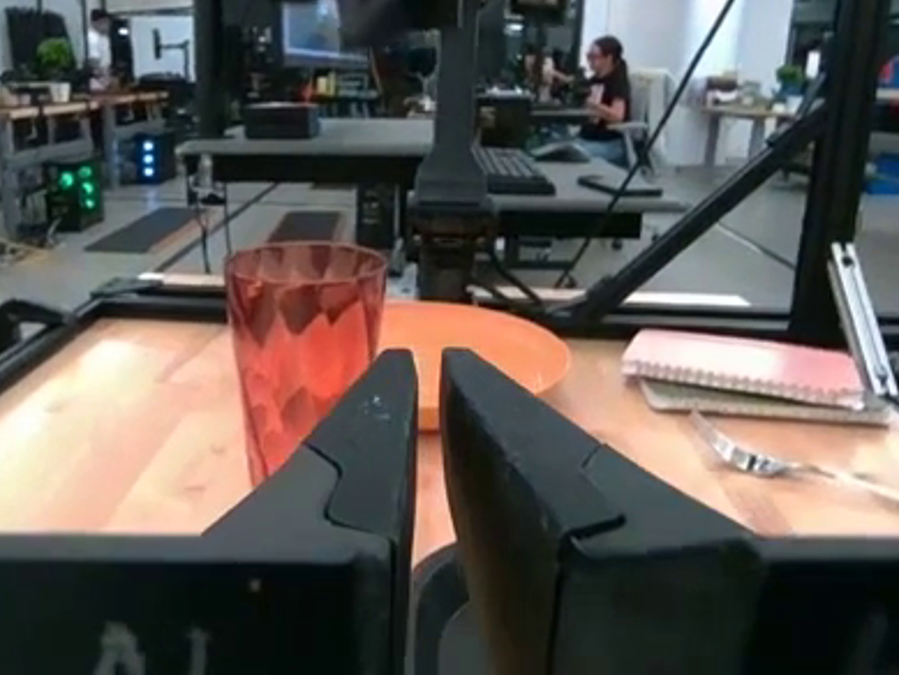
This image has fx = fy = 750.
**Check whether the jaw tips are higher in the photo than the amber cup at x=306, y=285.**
no

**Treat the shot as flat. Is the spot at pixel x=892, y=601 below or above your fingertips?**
below

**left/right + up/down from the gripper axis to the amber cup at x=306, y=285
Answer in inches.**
1.4 to the left, 3.1 down

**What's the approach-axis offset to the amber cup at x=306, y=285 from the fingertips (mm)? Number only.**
243

